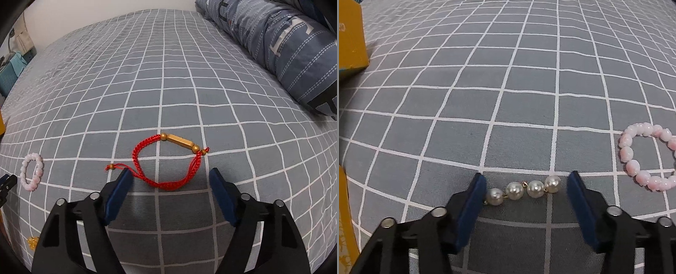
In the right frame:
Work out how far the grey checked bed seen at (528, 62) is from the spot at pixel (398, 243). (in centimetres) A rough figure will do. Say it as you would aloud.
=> Nineteen centimetres.
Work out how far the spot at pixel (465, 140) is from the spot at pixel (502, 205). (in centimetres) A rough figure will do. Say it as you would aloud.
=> Six centimetres.
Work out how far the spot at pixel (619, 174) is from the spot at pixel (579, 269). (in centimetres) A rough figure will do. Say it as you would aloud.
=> Seven centimetres.
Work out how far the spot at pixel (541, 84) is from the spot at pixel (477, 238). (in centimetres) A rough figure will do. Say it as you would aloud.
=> Fourteen centimetres.
